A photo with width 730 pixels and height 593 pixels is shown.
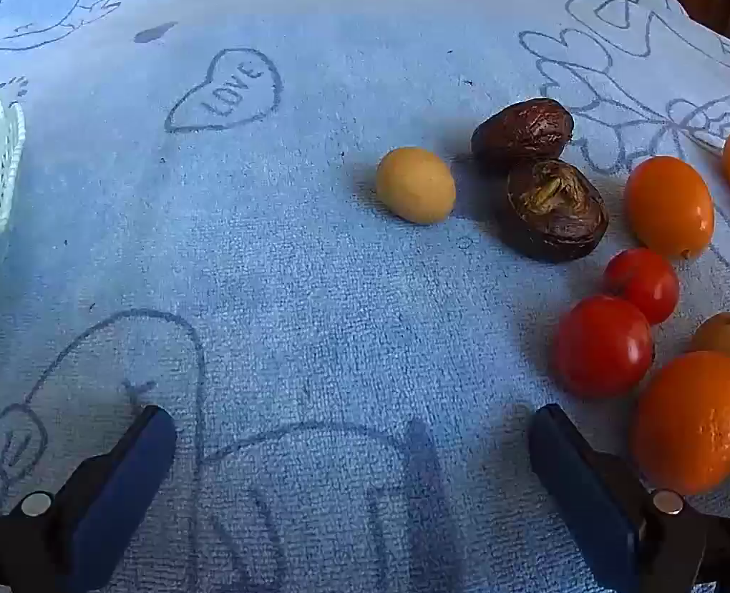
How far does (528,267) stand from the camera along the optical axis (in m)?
0.14

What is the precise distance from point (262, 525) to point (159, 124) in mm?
179

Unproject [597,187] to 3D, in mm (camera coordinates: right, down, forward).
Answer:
(99, -45, 164)

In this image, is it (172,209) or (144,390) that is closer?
(144,390)

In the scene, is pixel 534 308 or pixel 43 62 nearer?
pixel 534 308

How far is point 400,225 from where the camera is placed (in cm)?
14.9

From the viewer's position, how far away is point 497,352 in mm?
123

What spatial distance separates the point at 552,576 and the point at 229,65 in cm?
26.2

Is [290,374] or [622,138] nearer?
[290,374]

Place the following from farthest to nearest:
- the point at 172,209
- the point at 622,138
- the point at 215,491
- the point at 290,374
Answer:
the point at 622,138, the point at 172,209, the point at 290,374, the point at 215,491

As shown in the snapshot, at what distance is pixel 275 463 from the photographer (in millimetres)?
103

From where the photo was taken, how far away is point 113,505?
0.07 metres

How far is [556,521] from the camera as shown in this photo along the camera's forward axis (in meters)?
0.09

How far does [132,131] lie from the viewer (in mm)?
181

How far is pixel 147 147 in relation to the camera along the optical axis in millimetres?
173

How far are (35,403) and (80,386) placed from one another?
18mm

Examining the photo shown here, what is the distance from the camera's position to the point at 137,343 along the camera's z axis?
0.395 ft

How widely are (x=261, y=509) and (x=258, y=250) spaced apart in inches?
3.22

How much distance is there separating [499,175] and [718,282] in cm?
10.5

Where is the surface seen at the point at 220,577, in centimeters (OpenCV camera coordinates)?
(-3.3, 6.6, 8.4)

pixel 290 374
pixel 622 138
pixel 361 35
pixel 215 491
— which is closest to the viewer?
pixel 215 491

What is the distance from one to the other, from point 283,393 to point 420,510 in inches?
1.86

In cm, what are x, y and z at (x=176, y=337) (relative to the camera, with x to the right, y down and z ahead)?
(-5.6, 1.2, 12.3)
